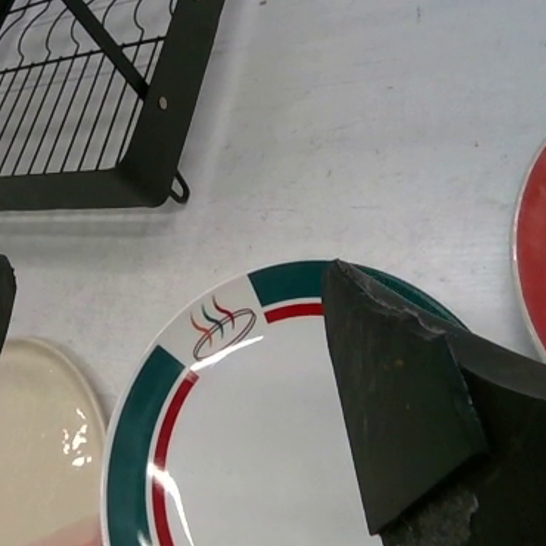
Prompt: left/right distance from the fingertips to the rack located at column 53, row 95
(A) 12.1 centimeters to the left
(B) 12.1 centimeters to the right
Response: (A) 12.1 centimeters to the left

Prompt: Is the plate located at column 227, row 456 on the left or right of the gripper as seen in the photo?
(A) left
(B) right
Response: (B) right

Prompt: Would a 63 centimeters advance of the TCP along its approach vector fall short of the rack located at column 53, row 95?
(A) Yes
(B) No
Response: (B) No

